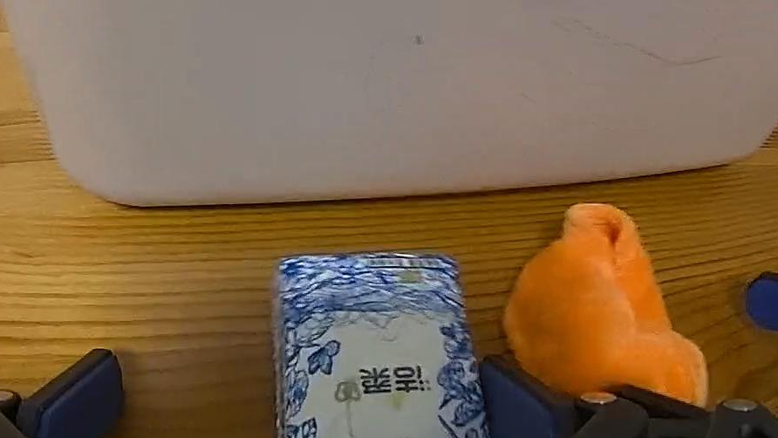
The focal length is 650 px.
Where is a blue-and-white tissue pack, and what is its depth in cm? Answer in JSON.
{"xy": [378, 399], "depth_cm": 13.4}
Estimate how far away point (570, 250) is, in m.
0.165
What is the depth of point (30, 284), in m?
0.173
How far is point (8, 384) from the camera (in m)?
0.154
